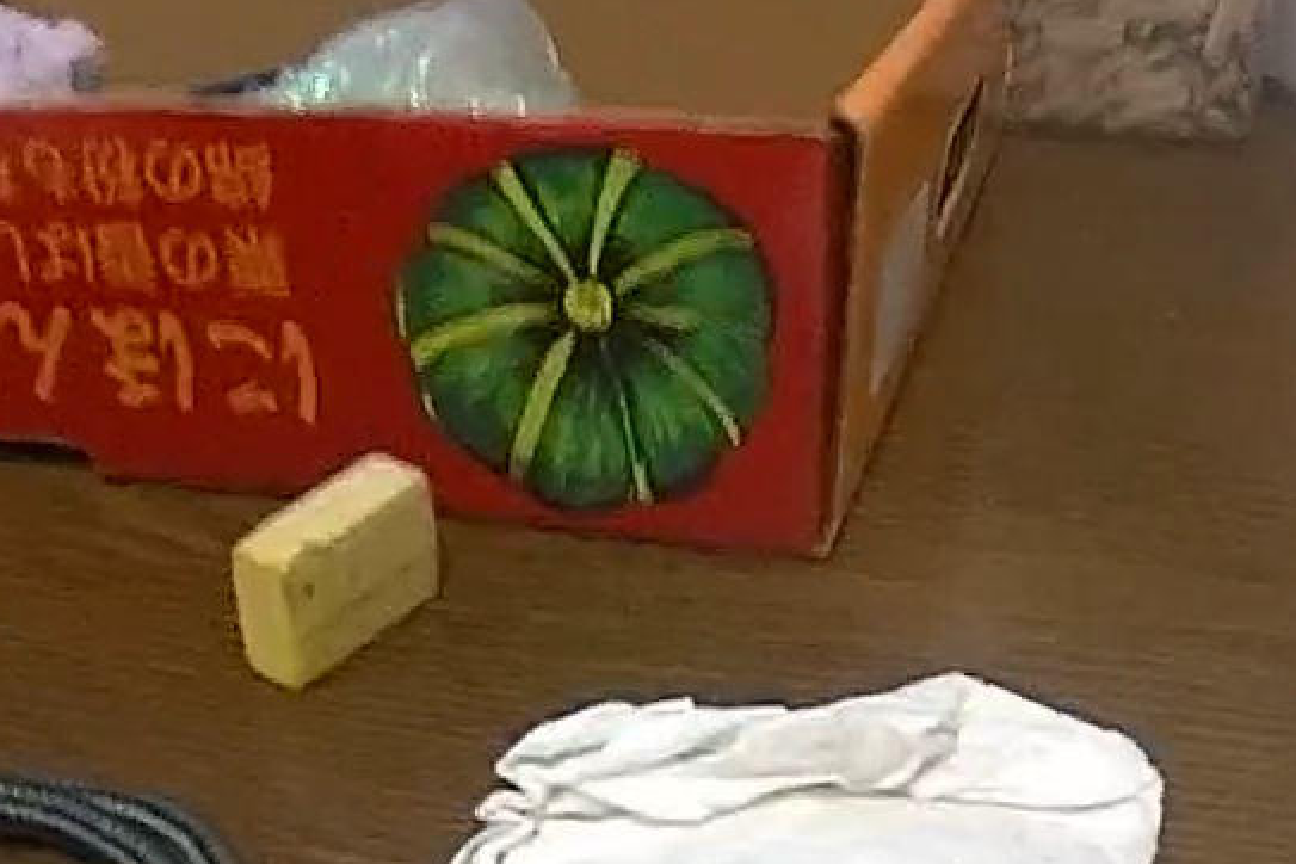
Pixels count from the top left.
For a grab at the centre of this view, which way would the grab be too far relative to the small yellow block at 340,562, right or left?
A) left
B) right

B

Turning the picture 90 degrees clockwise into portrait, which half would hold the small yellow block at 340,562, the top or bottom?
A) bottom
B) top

B

